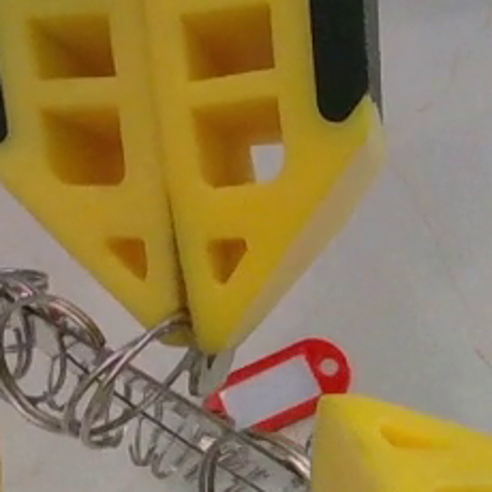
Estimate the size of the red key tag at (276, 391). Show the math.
Physical size ~ 4.3 cm
Edge pixels: (223, 415), (346, 360)
Size in pixels = sqrt((346 - 223)**2 + (415 - 360)**2) = 135 px
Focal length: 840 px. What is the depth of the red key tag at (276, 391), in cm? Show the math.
Distance = focal length * physical size / size in pixels = 840 * 4.3 / 135 = 26.8 cm
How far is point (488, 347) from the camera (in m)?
0.26
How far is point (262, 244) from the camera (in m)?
0.10
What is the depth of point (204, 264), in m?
0.10
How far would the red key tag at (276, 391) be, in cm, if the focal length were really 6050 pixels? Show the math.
Distance = focal length * physical size / size in pixels = 6050 * 4.3 / 135 = 192.7 cm
